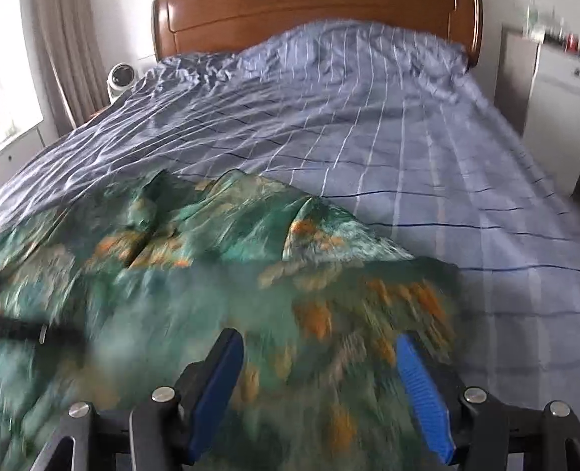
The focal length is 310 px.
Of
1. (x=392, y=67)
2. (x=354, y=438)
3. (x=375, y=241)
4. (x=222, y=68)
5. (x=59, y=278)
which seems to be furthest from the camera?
(x=222, y=68)

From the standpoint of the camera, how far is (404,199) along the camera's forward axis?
0.34 meters

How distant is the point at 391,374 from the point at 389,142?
42.9 centimetres

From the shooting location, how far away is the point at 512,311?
0.664 feet

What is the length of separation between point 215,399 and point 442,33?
1.63 meters

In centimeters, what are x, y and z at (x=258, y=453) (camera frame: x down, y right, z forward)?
(11.7, -2.0, 13.4)

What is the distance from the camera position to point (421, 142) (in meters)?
0.49

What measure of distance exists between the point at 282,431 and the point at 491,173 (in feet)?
1.43

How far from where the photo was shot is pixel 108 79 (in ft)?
5.37

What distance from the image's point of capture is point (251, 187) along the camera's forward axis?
0.35 metres

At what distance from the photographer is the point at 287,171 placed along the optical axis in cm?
43.9

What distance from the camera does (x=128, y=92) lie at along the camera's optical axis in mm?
1179

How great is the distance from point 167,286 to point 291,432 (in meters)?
0.16

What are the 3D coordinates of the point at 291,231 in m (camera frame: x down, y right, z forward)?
(-0.003, 0.002, 0.279)

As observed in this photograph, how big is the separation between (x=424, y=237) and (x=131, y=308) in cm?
28.1

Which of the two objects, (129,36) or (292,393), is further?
(129,36)

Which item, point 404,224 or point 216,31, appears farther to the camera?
point 216,31

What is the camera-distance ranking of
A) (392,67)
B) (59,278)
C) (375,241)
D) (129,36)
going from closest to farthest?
(375,241) → (59,278) → (392,67) → (129,36)

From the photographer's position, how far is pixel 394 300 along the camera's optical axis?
0.625 feet

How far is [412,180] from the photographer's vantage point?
384mm

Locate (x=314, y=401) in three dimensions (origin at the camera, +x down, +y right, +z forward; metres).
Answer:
(0.091, 0.012, 0.152)

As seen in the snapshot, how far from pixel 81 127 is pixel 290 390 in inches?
50.95
